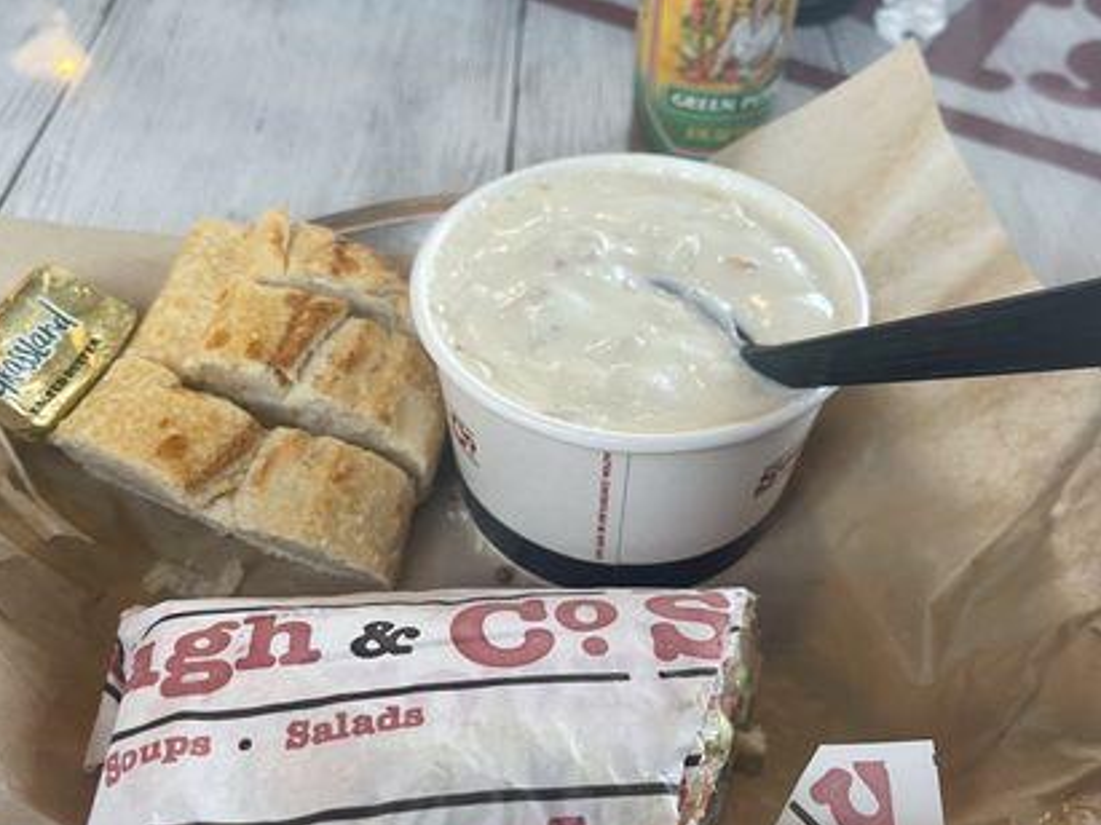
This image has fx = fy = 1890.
[INFO] the clam chowder soup major axis length: 10.3 centimetres
[INFO] the paper cup rim major axis length: 10.7 centimetres
[INFO] the toasted sourdough bread slice at (242, 472) major axis length: 8.9 centimetres
[INFO] the paper cup of clam chowder_width: 10.6 centimetres
[INFO] distance from camera to the clam chowder soup: 46.2 centimetres
